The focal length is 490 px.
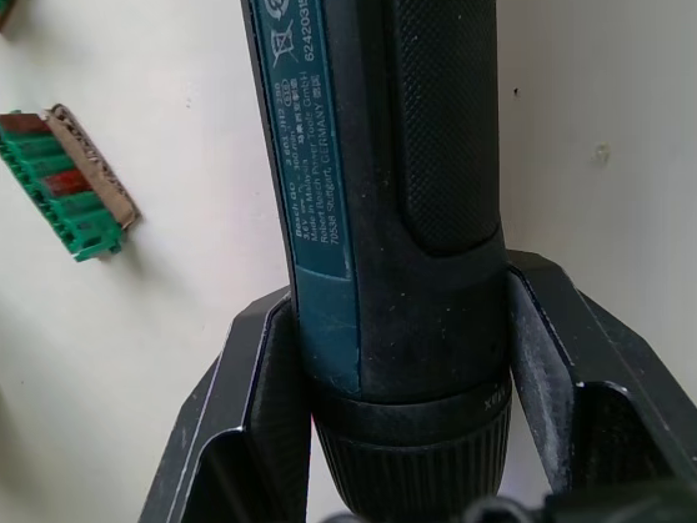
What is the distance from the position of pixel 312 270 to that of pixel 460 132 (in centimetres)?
2.9

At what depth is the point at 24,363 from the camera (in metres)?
0.184

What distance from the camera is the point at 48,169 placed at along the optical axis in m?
0.129

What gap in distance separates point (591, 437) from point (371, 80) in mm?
54

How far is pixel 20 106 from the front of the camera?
0.460 ft

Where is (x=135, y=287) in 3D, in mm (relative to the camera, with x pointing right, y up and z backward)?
(-64, -8, -148)

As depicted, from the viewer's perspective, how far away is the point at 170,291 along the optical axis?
0.467 ft

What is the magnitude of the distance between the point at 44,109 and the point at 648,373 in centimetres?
15.6

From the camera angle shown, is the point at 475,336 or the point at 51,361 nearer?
the point at 475,336

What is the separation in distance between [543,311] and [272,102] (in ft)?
0.160

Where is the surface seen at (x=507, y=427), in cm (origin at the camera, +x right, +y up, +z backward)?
(2.9, -3.0, -8.7)

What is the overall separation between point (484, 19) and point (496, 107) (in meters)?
0.012

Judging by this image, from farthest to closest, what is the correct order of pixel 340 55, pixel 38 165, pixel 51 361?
pixel 51 361 > pixel 38 165 > pixel 340 55

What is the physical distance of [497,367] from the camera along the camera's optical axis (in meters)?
0.078

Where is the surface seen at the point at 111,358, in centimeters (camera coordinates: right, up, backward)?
(-7.9, -3.2, -16.3)

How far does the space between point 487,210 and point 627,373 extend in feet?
0.092

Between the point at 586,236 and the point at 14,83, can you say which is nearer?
the point at 586,236

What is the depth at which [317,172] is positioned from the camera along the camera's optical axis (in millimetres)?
67

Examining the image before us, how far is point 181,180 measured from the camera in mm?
128

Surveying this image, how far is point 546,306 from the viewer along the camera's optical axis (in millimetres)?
70

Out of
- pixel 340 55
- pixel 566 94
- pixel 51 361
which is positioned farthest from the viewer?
pixel 51 361

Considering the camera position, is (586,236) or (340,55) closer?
(340,55)

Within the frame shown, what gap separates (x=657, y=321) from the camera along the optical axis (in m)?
0.093
